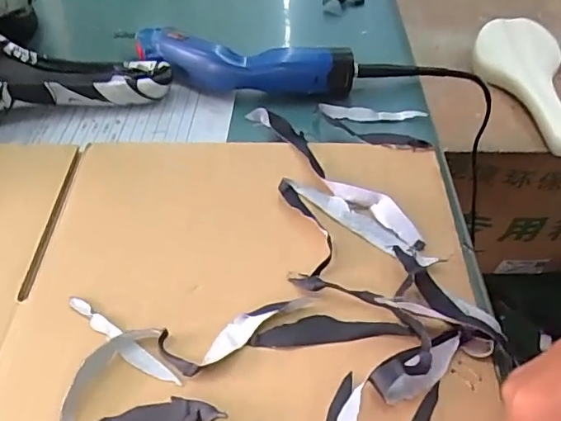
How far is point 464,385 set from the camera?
0.298m

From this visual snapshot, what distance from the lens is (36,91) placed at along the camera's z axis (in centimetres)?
46.4

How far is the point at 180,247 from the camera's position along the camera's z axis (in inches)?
14.31

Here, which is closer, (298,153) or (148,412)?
(148,412)

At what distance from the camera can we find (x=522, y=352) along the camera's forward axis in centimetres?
116.1

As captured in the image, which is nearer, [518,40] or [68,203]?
[68,203]

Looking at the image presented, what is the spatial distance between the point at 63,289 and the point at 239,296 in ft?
0.376

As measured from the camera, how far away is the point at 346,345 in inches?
12.29

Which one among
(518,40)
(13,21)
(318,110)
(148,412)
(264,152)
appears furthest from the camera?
(518,40)

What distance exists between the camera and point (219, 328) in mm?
324

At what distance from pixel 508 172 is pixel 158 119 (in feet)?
2.283

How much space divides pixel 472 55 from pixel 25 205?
2.362ft

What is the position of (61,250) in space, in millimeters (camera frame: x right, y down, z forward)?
(-151, 28, 356)

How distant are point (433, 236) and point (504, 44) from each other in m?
0.642

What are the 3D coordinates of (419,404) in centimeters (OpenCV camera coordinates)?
(7.7, 10.8, 28.8)

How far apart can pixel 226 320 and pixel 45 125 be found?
0.276m

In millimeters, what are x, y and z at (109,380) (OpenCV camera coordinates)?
(-98, 98, 298)

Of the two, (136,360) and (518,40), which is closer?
(136,360)

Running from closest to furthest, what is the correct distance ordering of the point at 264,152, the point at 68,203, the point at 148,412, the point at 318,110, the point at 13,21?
1. the point at 148,412
2. the point at 68,203
3. the point at 264,152
4. the point at 318,110
5. the point at 13,21

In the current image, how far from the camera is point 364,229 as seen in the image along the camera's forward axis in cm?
36.9

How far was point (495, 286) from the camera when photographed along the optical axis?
120.0 centimetres

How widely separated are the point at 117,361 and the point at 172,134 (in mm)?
234

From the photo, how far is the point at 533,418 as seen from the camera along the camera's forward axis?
225 mm
